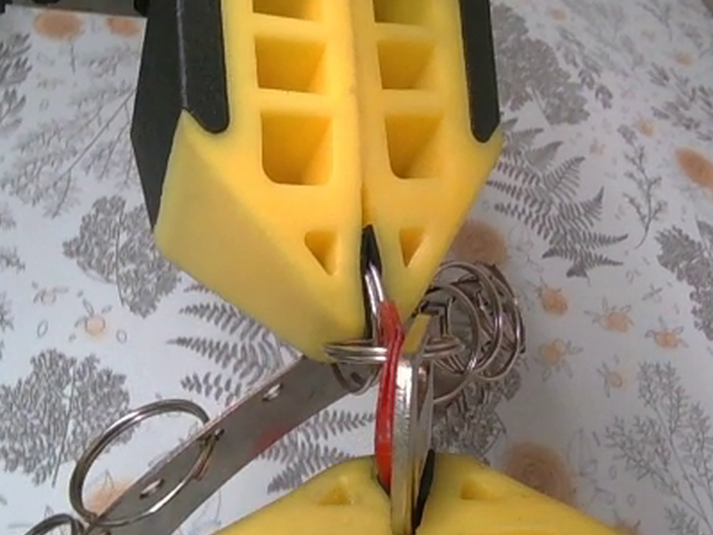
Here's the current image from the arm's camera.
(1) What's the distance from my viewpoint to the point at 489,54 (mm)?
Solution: approximately 112 mm
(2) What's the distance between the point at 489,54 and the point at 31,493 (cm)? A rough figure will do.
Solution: approximately 27 cm
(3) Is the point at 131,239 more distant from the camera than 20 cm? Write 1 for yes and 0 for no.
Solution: 1
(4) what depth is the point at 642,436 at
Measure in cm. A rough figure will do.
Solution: approximately 38 cm
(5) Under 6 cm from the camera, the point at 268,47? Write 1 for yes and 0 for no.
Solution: 0
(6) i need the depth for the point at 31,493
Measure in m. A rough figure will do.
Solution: approximately 0.29 m
